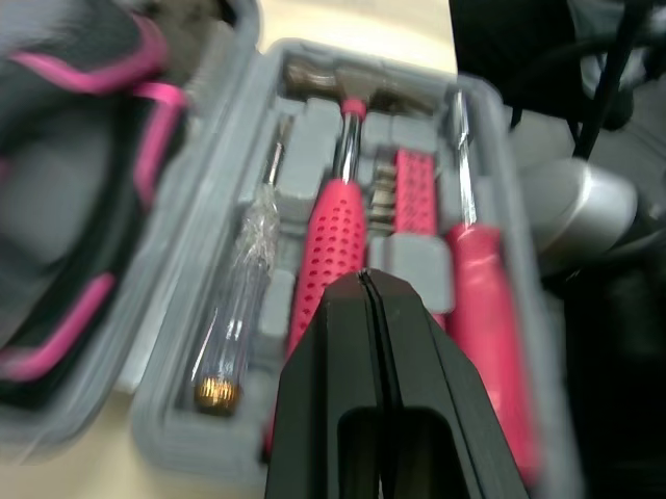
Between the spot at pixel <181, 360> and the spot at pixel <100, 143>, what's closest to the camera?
The spot at pixel <181, 360>.

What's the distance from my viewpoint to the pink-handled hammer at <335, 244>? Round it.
Roughly 13 cm.

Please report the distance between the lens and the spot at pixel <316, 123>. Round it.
About 17 cm from the camera.

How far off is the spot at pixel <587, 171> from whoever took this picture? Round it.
That's 31 cm.

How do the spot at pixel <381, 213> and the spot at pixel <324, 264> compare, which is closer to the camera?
Should be the spot at pixel <324, 264>.

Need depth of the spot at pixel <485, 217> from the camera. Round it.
I'd say 16 cm.

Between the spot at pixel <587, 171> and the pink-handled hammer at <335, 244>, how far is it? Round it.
About 27 cm apart.

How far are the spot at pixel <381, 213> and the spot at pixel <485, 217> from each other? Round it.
4 cm or so.

